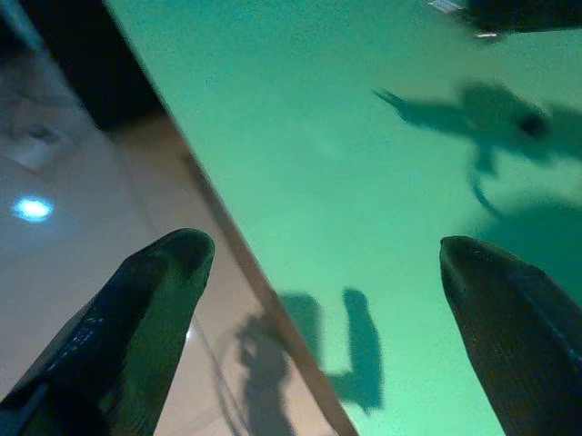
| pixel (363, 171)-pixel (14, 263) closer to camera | pixel (363, 171) |
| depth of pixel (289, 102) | 29.7 cm |
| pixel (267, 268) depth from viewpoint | 22.4 cm |
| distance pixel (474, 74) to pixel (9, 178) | 103.0 cm |
